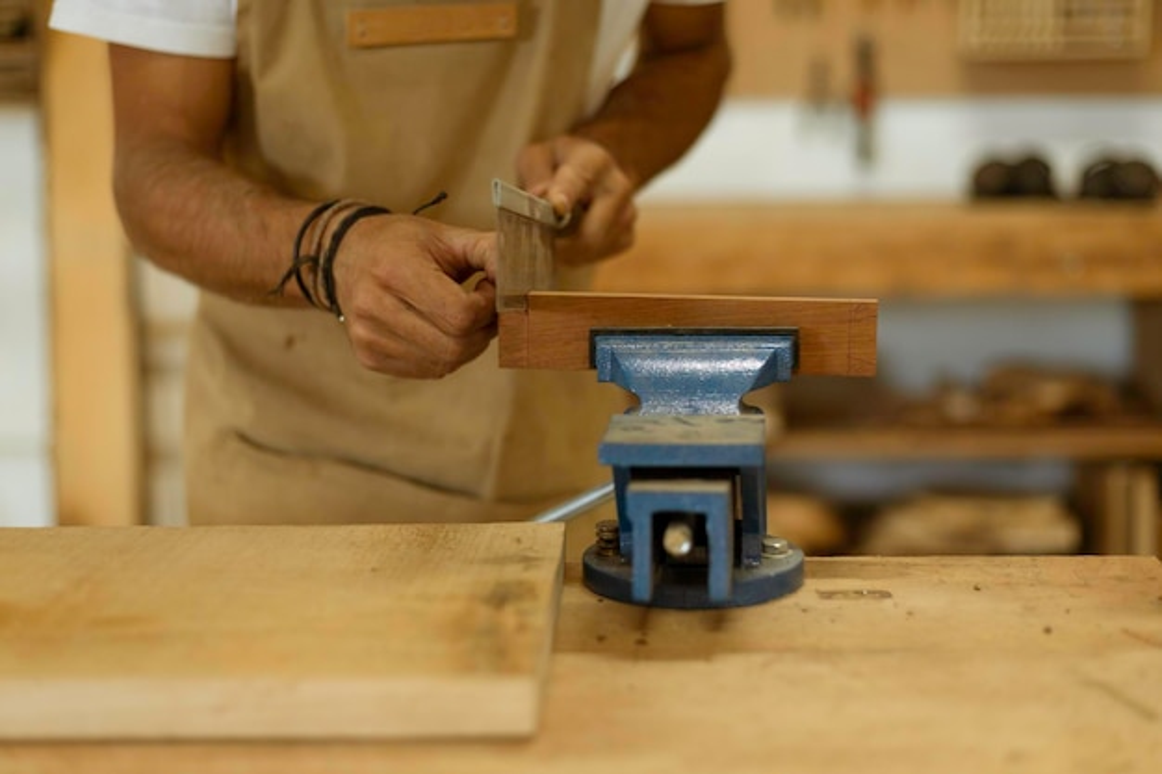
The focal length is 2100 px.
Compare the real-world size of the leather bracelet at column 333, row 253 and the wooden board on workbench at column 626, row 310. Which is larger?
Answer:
the wooden board on workbench
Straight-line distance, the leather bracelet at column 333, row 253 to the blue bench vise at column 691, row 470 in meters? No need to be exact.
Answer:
around 0.3m
